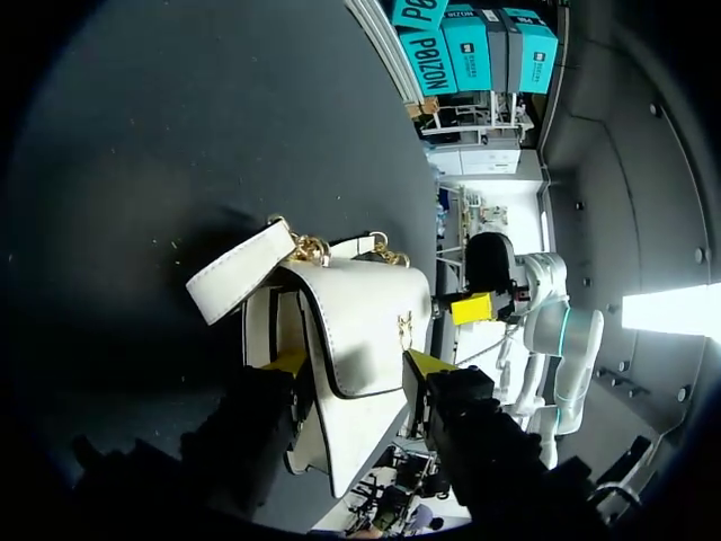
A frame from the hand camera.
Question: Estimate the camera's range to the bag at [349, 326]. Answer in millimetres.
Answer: 104

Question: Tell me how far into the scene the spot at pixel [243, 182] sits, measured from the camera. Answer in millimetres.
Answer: 112

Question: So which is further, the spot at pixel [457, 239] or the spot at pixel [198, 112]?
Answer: spot at pixel [457, 239]

